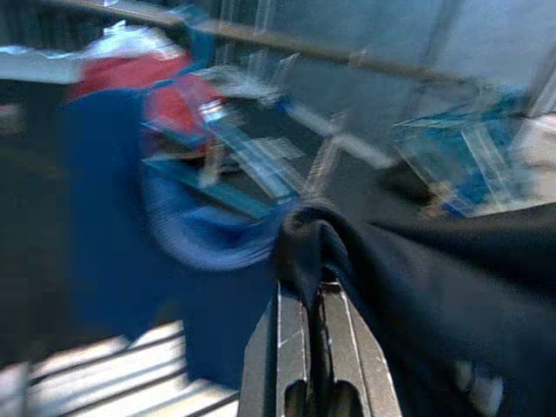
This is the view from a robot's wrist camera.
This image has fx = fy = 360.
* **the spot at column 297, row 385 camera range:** 6.9 cm
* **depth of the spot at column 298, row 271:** 8.7 cm
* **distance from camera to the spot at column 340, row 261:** 9.8 cm
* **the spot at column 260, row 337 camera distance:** 7.7 cm
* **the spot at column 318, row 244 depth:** 9.0 cm
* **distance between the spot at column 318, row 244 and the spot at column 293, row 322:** 2.1 cm
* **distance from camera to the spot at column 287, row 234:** 9.3 cm
